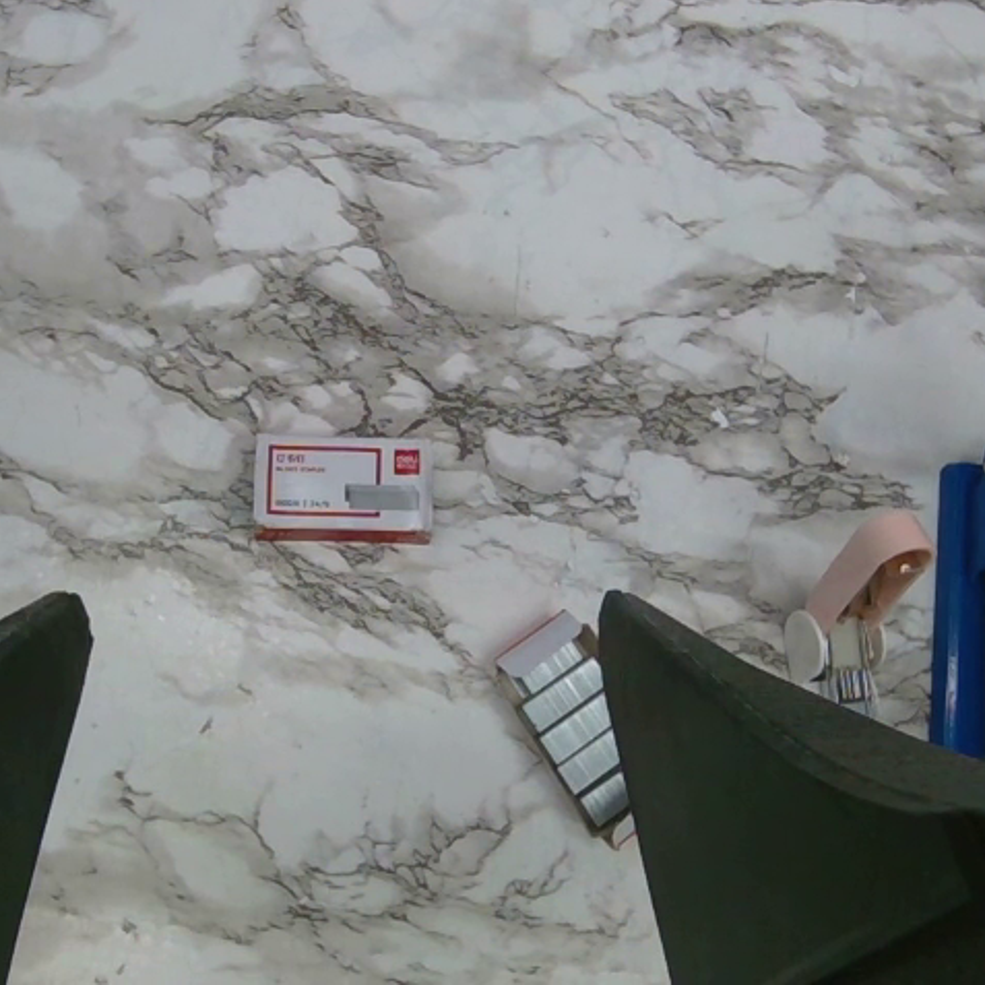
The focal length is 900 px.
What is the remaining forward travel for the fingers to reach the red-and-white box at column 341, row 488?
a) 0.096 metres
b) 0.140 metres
b)
